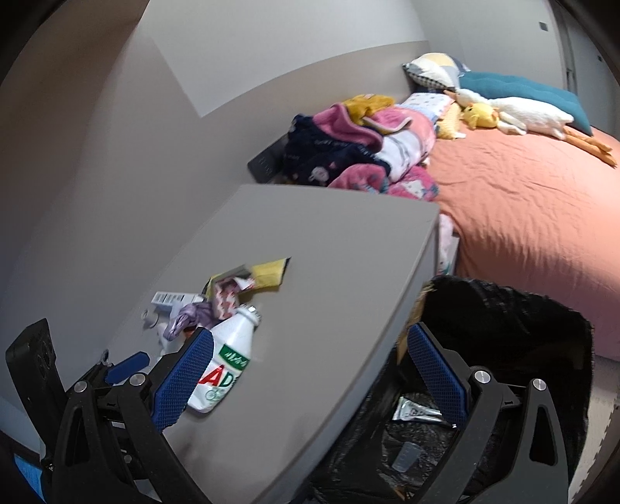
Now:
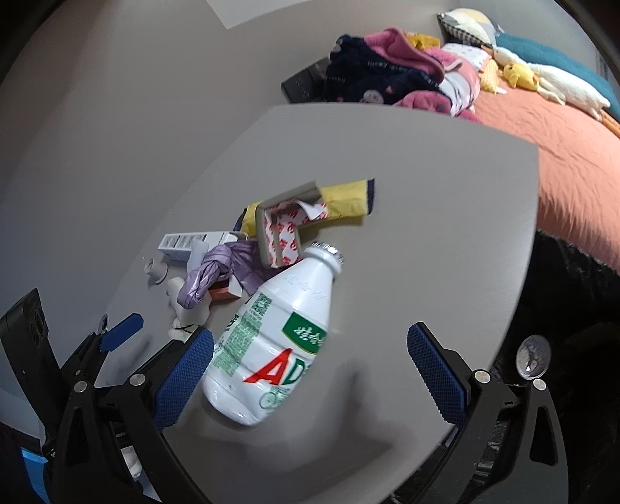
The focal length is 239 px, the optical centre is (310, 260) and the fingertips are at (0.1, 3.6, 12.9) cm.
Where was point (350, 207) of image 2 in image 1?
[270, 280]
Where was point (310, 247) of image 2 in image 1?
[238, 307]
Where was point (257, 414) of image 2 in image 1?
[204, 403]
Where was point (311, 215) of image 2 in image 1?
[243, 286]
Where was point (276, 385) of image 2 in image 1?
[216, 386]
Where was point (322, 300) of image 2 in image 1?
[244, 338]
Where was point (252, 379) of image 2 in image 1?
[202, 382]
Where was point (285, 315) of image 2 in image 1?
[220, 346]
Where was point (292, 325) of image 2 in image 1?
[224, 351]
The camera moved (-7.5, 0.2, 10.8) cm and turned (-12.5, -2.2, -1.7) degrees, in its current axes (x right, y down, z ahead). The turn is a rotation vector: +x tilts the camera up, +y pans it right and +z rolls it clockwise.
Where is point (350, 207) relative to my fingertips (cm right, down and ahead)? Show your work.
In image 1: (270, 280)
Lens distortion: small
Corrected for the turn = (270, 280) rotated by (12.5, 2.2, 1.7) degrees = (279, 227)
Parallax in x = 279 - 350 = -71 px
Pixels from centre = 279 - 310 = -31 px
Depth = (focal length * move right - pixels from centre * move ahead) / parallax = (239 * (-7.5) - (-31) * 10.8) / (-71) = (-1792.5 - (-334.8)) / (-71) = -1457.7 / (-71) = 20.5 cm
Right of the camera: about 3.6 cm
Down from the camera: about -4.7 cm
Offset = (right, down, depth) - fingertips = (3.6, -4.7, 20.5) - (0.1, 3.6, 12.9) = (3.5, -8.3, 7.6) cm
Between the fingers? no
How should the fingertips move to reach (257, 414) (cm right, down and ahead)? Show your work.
In image 1: (204, 403)
Lens distortion: too large to triangulate
Depth: about 13.0 cm
Right of the camera: about -3.4 cm
Down from the camera: about 10.1 cm
Offset = (right, down, depth) - fingertips = (-3.4, 10.1, 13.0) - (0.1, 3.6, 12.9) = (-3.5, 6.5, 0.1) cm
Between the fingers? no
